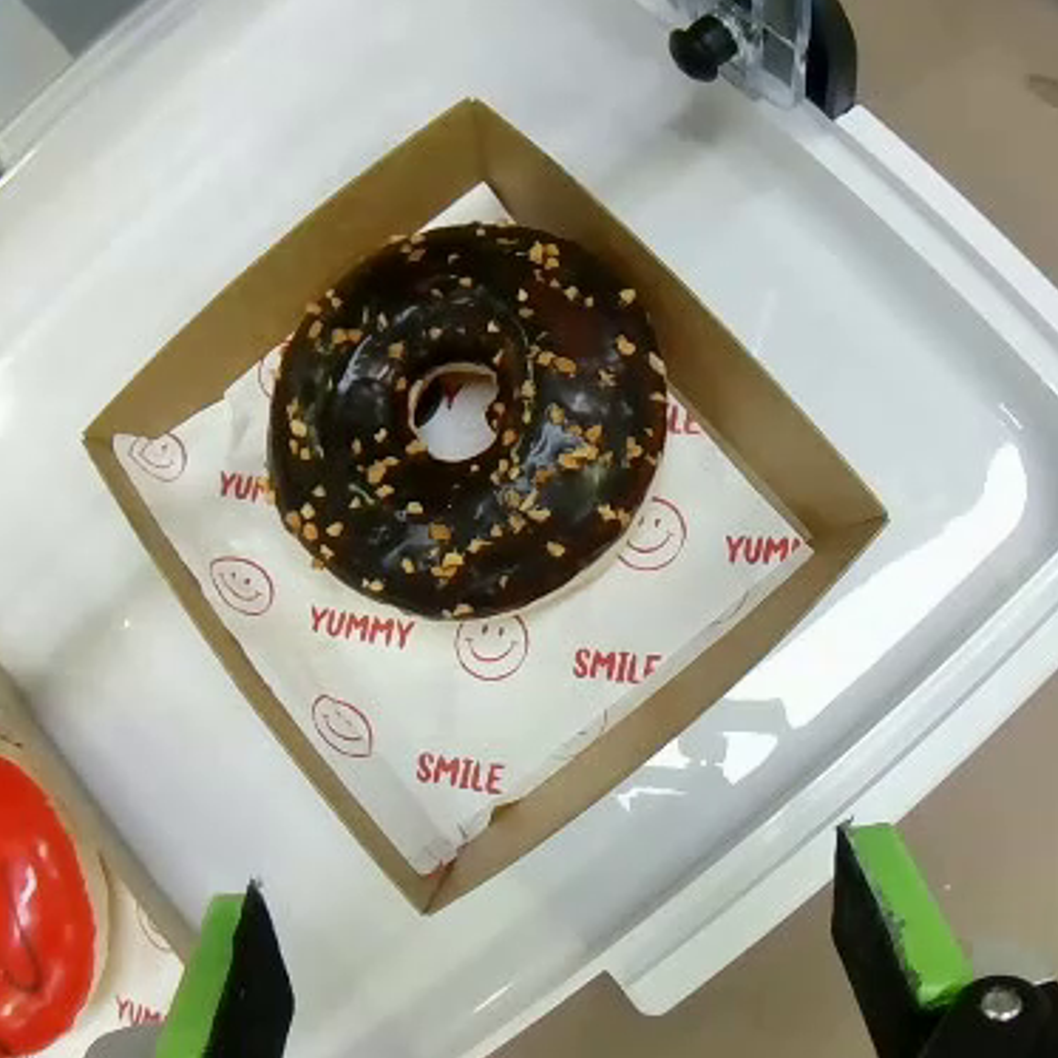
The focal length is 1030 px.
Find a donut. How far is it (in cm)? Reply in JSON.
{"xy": [435, 537], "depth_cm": 21.2}
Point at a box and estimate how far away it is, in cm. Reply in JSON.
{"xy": [466, 148], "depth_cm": 24.3}
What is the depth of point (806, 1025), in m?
0.224
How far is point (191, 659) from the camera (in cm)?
25.6
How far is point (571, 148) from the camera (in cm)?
26.1
